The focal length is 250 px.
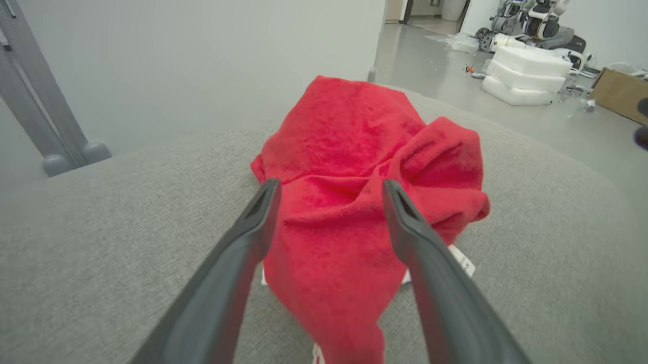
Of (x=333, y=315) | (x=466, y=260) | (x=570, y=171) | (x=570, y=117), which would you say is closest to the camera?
(x=333, y=315)

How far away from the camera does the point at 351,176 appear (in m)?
0.149

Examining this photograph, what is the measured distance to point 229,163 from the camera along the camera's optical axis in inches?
10.36

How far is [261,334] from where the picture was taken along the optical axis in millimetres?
141

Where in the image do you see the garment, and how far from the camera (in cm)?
(354,152), 15.6 cm

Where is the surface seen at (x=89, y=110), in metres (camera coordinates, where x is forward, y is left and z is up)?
(0.460, 0.453, 0.122)

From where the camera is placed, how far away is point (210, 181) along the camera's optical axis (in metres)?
0.238

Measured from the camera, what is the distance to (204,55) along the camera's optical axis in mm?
559

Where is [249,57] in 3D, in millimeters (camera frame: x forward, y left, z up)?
(638, 191, 303)

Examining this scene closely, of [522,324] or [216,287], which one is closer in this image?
[216,287]

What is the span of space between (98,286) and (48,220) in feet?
0.307

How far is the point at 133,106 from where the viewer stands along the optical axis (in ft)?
1.674

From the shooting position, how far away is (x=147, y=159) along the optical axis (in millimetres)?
264

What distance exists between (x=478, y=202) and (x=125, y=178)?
0.303 m

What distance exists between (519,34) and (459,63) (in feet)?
2.229

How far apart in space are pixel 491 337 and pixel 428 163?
115mm

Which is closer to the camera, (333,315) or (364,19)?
(333,315)

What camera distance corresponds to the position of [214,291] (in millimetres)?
60
